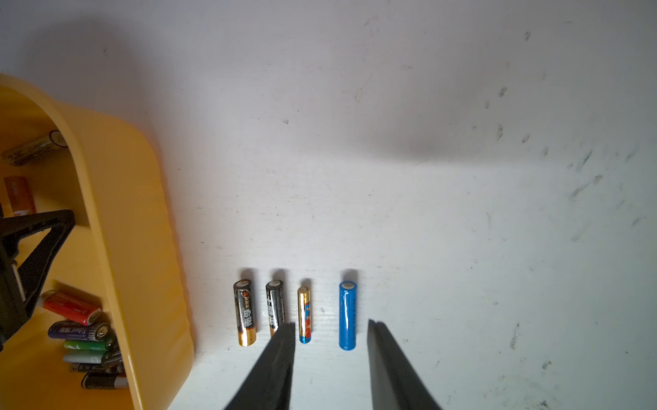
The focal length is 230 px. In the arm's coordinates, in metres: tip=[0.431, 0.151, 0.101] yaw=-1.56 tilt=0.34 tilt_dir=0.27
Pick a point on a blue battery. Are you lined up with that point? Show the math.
Blue battery: at (347, 286)
Going straight down, the gripper lands at: (338, 257)
Error right in the picture ≈ 0.008 m
Error up in the picture ≈ -0.018 m
Picture right, in the arm's axes = (cos(yaw), sin(yaw)) = (cos(-1.56), sin(-1.56)) = (0.011, -1.000)
Picture up, in the arm's axes = (-sin(yaw), cos(yaw)) = (1.000, 0.011)
Move = error right × picture right + error up × picture up = 0.008 × (0.011, -1.000) + (-0.018) × (1.000, 0.011) = (-0.018, -0.008) m
New position = tip + move = (0.431, 0.151) + (-0.018, -0.008) = (0.413, 0.143) m
Distance to move = √((-0.018)² + (-0.008)²) = 0.01970 m
Lined up (within 0.02 m)? 0.01970 < 0.02, so yes
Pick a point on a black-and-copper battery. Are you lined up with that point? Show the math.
Black-and-copper battery: at (243, 285)
Going straight down, the gripper lands at: (338, 257)
Error right in the picture ≈ -0.075 m
Error up in the picture ≈ -0.022 m
Picture right, in the arm's axes = (cos(yaw), sin(yaw)) = (cos(-1.56), sin(-1.56)) = (0.011, -1.000)
Picture up, in the arm's axes = (-sin(yaw), cos(yaw)) = (1.000, 0.011)
Move = error right × picture right + error up × picture up = -0.075 × (0.011, -1.000) + (-0.022) × (1.000, 0.011) = (-0.023, 0.075) m
New position = tip + move = (0.431, 0.151) + (-0.023, 0.075) = (0.408, 0.226) m
Distance to move = √((-0.023)² + 0.075²) = 0.078 m
Lined up (within 0.02 m)? 0.078 ≥ 0.02, so no
